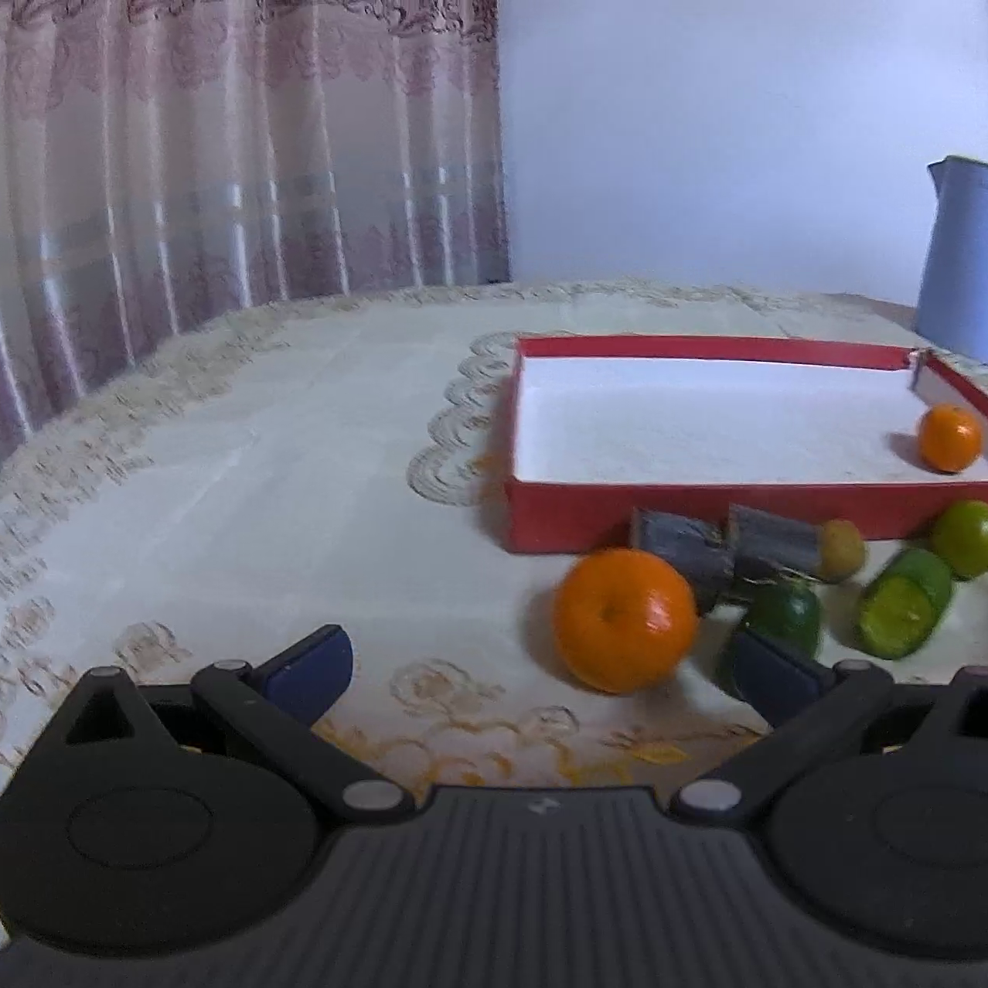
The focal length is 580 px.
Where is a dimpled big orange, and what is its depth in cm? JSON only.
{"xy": [625, 612], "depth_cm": 16.0}
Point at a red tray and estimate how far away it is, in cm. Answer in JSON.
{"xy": [672, 424], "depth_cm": 33.1}
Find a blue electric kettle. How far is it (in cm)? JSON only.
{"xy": [982, 308], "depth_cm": 46.7}
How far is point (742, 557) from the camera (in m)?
0.190
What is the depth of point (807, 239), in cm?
105.9
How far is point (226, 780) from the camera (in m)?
0.057
